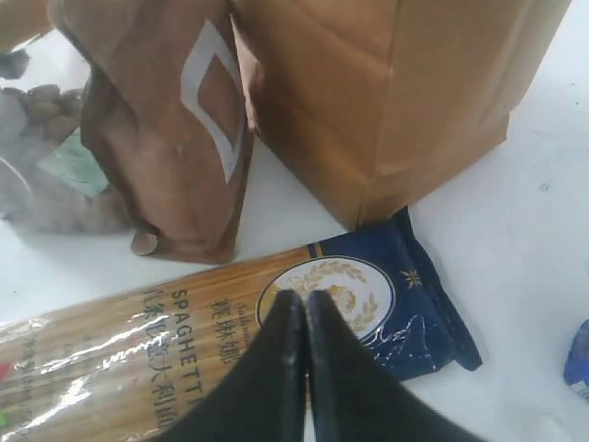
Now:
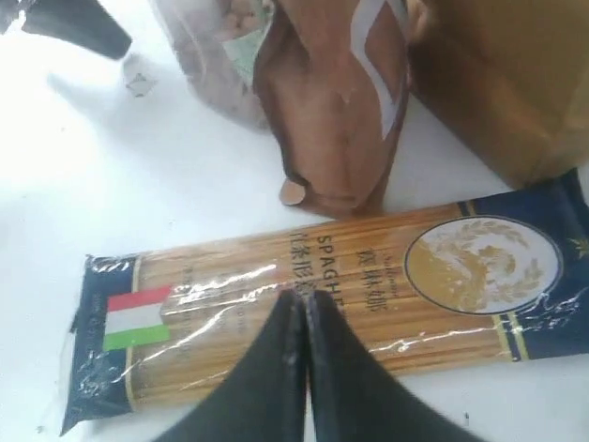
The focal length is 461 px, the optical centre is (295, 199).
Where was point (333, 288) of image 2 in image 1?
[186, 345]
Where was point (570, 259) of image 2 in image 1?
[401, 290]
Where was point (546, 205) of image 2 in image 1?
[381, 242]
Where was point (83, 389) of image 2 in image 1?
out of view
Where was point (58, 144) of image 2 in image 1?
out of view
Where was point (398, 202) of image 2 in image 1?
[251, 249]
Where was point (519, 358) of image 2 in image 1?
hidden
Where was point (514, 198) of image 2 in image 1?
[355, 238]
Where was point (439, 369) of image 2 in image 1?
hidden
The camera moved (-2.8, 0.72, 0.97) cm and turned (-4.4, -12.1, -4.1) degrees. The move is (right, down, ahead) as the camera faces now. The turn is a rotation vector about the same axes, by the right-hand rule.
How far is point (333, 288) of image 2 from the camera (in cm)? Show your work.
In image 1: (186, 345)
Lens distortion: small
With the camera's turn undone = (186, 345) rotated by (4.4, 12.1, 4.1) degrees = (278, 299)
Parallax in x = 278 - 333 = -55 px
Pixels from centre = 278 - 295 = -17 px
Depth = (focal length * move right - pixels from centre * move ahead) / parallax = (461 * (-2.8) - (-17) * 0.97) / (-55) = (-1290.8 - (-16.49)) / (-55) = -1274.31 / (-55) = 23.2 cm
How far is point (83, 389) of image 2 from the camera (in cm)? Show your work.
In image 1: out of view, so can't triangulate
Depth ≈ 24.1 cm
